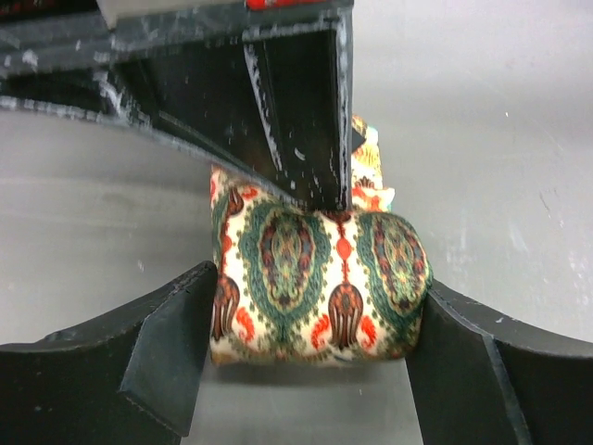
Relative to the camera, the point at [482, 83] sits at a depth of 188 mm.
Along the camera's viewing axis, the point at [23, 56] is 81 mm out.
From the viewpoint of this photo, the point at [319, 37] is 86 mm away.
The distance from the camera to the point at [577, 155] is 176 mm.
Relative to the camera, the point at [262, 206] is deeper than the point at [156, 61] by 33 mm.
The distance from the point at [156, 61] to the point at [262, 206] is 54 mm.
